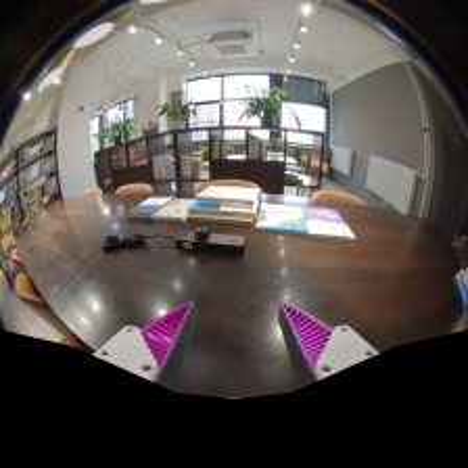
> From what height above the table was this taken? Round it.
32 cm
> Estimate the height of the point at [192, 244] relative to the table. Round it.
2 cm
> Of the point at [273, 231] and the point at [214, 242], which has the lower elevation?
the point at [273, 231]
